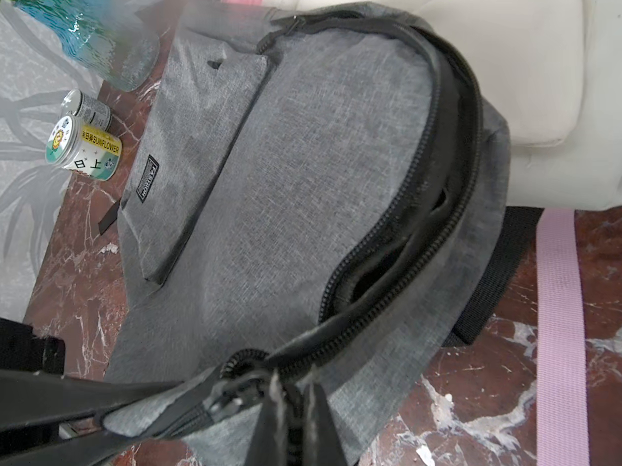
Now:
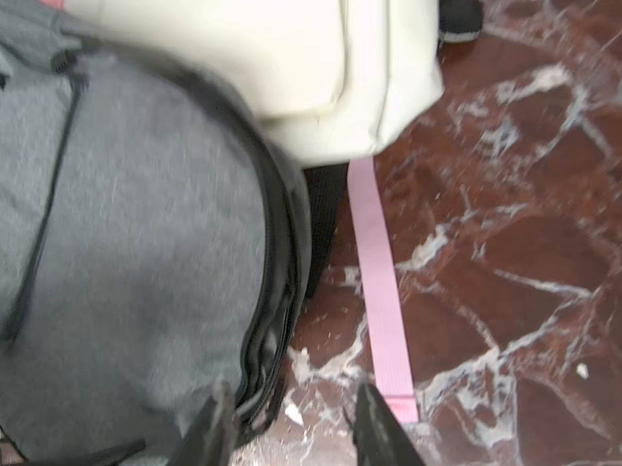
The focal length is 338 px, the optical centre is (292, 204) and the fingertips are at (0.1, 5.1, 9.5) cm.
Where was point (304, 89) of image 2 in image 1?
[517, 119]
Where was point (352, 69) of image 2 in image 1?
[591, 102]
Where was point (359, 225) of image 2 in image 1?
[544, 279]
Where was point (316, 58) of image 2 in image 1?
[542, 83]
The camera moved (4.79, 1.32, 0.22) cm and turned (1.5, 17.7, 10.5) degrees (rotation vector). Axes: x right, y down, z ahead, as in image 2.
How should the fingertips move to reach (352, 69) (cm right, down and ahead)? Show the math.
In image 1: (591, 102)
Lens distortion: small
With the camera's turn undone = (591, 102) rotated by (-1.5, -17.7, -10.5) degrees = (423, 94)
Disparity in x = 423 - 352 = 71 px
Pixels from centre = 423 - 292 = 131 px
Depth = (focal length · move right - pixels from centre · move ahead) / disparity = (338 · 4.79 - 131 · 0.22) / 71 = (1619.02 - 28.82) / 71 = 1590.2 / 71 = 22.4 cm
Right of the camera ≈ 4.0 cm
Down from the camera ≈ -8.3 cm
Offset = (right, down, depth) - fingertips = (4.0, -8.3, 22.4) - (0.1, 5.1, 9.5) = (3.9, -13.4, 12.9) cm
Is that point where the fingertips would close? no
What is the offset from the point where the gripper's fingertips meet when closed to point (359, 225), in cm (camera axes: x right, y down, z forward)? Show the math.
In image 1: (544, 279)
Lens distortion: small
With the camera's turn undone = (544, 279) rotated by (-1.5, -17.7, -10.5) degrees = (418, 244)
Disparity in x = 418 - 359 = 59 px
Pixels from centre = 418 - 292 = 126 px
Depth = (focal length · move right - pixels from centre · move ahead) / disparity = (338 · 4.79 - 126 · 0.22) / 59 = (1619.02 - 27.72) / 59 = 1591.3 / 59 = 27.0 cm
Right of the camera ≈ 5.3 cm
Down from the camera ≈ 1.5 cm
Offset = (right, down, depth) - fingertips = (5.3, 1.5, 27.0) - (0.1, 5.1, 9.5) = (5.2, -3.6, 17.5) cm
Is that point where the fingertips would close? no
